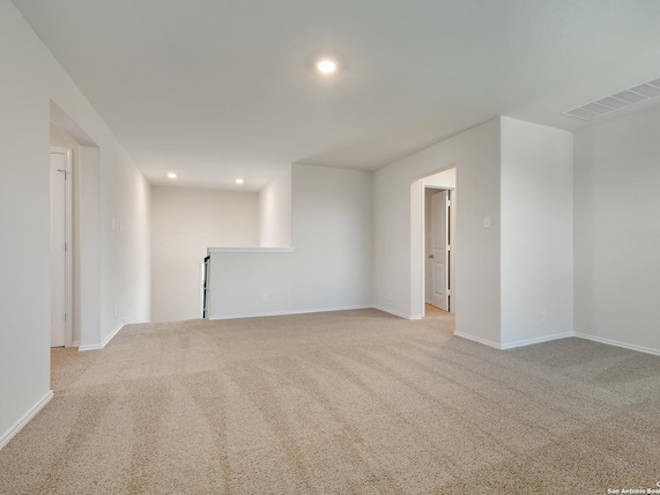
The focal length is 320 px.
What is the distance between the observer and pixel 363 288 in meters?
5.95

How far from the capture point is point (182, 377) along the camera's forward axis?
266 cm

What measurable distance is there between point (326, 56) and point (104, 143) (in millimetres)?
2769

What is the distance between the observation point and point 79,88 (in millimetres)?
2827

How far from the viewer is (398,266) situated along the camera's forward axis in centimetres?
521

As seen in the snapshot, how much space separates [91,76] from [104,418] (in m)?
2.55

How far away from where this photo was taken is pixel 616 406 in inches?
82.9

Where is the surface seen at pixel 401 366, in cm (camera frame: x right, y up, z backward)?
(64, -106, -289)

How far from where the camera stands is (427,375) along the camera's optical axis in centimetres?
266

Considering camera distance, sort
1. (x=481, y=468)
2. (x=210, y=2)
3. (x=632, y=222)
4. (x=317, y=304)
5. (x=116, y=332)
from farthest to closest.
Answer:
1. (x=317, y=304)
2. (x=116, y=332)
3. (x=632, y=222)
4. (x=210, y=2)
5. (x=481, y=468)

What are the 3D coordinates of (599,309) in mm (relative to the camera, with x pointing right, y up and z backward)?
(3057, -701, -3624)

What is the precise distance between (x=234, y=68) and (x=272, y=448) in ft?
8.52

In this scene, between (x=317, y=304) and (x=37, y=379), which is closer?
(x=37, y=379)

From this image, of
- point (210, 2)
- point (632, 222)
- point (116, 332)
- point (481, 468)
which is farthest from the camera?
point (116, 332)

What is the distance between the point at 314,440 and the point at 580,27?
116 inches

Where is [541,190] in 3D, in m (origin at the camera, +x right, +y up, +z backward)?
(2.42, 0.65, -3.66)

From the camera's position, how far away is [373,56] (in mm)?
2340

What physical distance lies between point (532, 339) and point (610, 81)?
258cm

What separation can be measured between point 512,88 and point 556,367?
2477 millimetres

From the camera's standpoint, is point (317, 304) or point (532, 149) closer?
point (532, 149)

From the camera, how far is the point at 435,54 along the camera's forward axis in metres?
2.32

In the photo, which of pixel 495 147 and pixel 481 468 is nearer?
pixel 481 468

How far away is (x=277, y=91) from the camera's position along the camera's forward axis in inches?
114
